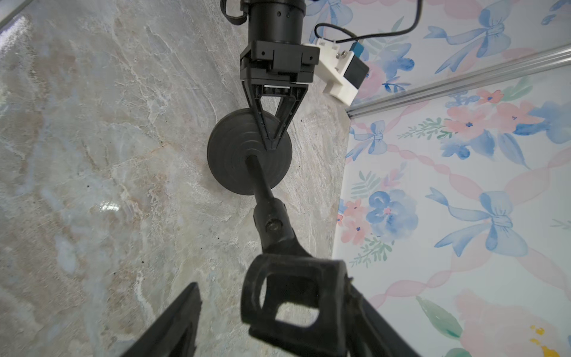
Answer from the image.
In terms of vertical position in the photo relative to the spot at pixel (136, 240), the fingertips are further down.
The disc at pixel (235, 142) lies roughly 18.1 cm from the fingertips.
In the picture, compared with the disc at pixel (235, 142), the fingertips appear lower.
